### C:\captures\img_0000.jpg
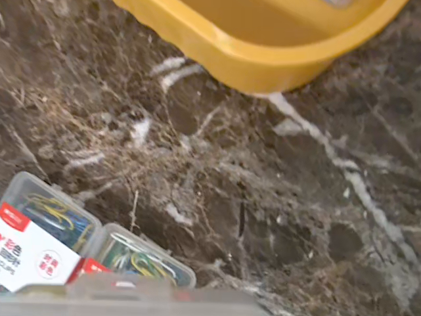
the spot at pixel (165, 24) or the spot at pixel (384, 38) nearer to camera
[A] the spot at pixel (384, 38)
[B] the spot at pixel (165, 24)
B

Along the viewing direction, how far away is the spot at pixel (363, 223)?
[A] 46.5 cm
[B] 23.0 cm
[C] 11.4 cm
B

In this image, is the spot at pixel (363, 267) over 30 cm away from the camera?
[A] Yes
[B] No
B

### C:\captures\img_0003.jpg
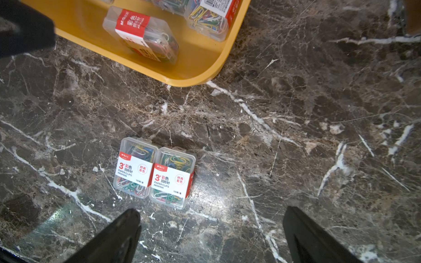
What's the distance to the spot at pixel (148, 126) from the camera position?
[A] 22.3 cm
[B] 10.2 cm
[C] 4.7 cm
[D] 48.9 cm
A

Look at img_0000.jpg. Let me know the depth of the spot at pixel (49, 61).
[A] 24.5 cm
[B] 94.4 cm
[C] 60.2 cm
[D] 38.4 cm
A

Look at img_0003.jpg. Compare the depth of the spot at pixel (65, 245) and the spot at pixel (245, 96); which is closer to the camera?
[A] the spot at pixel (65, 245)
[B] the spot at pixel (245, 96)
B

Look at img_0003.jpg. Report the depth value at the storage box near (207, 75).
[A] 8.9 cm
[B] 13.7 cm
B

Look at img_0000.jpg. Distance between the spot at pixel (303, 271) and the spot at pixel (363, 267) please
2.8 cm

